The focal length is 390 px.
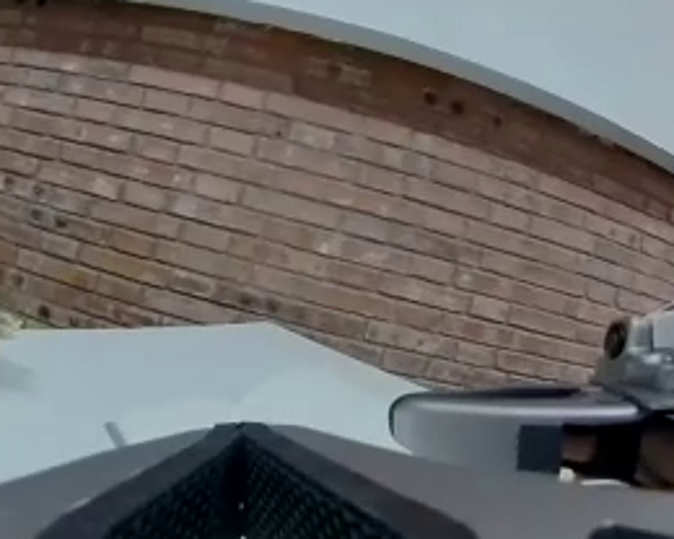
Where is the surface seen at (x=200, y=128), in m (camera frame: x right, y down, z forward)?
(-0.311, -0.334, 0.839)

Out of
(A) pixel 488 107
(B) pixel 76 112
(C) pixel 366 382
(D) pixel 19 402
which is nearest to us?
(D) pixel 19 402

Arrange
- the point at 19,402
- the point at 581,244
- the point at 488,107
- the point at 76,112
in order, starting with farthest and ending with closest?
1. the point at 581,244
2. the point at 488,107
3. the point at 76,112
4. the point at 19,402

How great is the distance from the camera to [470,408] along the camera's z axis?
0.176 meters

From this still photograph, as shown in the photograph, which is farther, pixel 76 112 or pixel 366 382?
pixel 76 112

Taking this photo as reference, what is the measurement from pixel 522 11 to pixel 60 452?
1161 mm

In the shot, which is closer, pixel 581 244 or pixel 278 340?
pixel 278 340

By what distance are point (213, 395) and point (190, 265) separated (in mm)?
476

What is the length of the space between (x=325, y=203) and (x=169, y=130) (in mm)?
411

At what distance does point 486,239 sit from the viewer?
0.997m

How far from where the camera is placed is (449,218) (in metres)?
0.973

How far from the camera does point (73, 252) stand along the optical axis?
0.808 metres

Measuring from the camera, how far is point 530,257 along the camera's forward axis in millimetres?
1026

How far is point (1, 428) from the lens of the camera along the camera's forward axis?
0.241 metres

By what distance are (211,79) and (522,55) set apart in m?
0.737

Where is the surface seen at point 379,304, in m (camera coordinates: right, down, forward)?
(0.102, 0.084, 0.960)

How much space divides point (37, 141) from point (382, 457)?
106.7 cm

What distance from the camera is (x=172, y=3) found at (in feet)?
2.409

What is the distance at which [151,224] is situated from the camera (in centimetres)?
84.0

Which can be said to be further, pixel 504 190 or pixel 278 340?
pixel 504 190

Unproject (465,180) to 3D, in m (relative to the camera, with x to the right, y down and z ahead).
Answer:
(0.322, -0.214, 0.972)

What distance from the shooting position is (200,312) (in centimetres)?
88.3

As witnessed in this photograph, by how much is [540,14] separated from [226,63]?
780 mm
